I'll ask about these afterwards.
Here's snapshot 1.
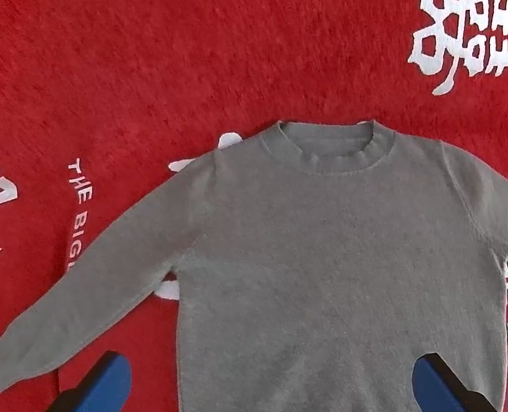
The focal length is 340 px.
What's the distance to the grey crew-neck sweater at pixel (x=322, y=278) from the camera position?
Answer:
36.9 cm
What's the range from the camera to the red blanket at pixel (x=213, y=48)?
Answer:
35.4 cm
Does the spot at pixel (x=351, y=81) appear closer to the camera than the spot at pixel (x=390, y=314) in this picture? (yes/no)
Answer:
no
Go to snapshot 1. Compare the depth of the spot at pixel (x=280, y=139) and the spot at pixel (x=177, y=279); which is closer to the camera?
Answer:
the spot at pixel (x=177, y=279)
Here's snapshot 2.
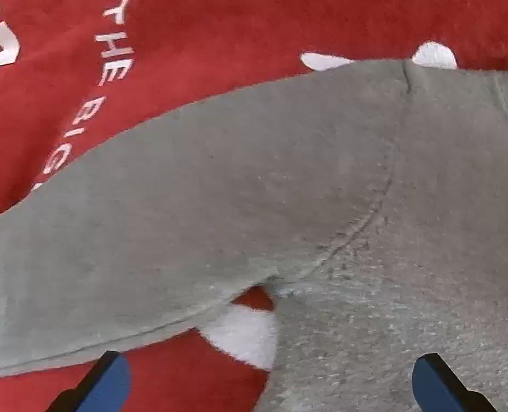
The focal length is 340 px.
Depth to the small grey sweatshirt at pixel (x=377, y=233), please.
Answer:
14.2 cm
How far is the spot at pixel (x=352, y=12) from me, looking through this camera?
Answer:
18.9 cm
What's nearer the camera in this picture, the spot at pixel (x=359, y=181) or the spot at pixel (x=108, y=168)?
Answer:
the spot at pixel (x=359, y=181)
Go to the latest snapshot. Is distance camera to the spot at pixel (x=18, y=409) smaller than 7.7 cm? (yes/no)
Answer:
no
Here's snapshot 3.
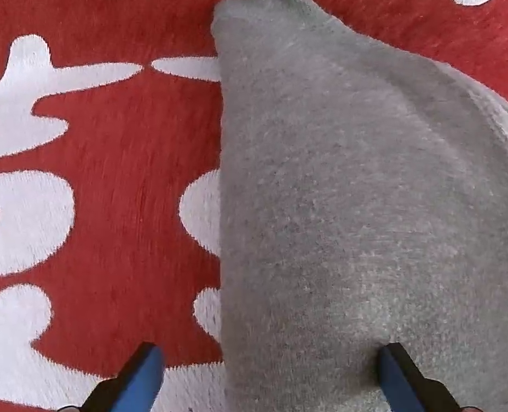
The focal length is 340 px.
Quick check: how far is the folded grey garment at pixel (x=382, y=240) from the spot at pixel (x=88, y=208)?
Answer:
13.9 cm
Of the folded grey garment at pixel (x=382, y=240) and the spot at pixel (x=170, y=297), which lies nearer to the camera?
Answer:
the folded grey garment at pixel (x=382, y=240)
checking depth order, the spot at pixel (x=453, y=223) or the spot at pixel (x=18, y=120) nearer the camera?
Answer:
the spot at pixel (x=453, y=223)
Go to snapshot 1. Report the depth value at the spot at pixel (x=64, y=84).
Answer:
37.3 cm
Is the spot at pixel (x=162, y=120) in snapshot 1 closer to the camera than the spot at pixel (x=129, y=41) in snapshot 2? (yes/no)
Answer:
no
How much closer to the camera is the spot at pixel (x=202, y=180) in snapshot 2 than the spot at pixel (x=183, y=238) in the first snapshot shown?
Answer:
24.8 cm
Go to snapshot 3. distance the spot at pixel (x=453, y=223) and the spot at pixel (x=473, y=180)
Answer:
3.1 cm
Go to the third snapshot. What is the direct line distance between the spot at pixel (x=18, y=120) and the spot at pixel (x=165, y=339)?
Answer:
16.8 cm
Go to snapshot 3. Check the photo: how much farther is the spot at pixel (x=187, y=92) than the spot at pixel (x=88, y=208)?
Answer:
3.3 cm
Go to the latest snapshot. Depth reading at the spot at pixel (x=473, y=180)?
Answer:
13.7 cm
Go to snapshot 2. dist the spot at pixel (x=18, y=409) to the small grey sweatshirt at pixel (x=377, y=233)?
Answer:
21.6 cm
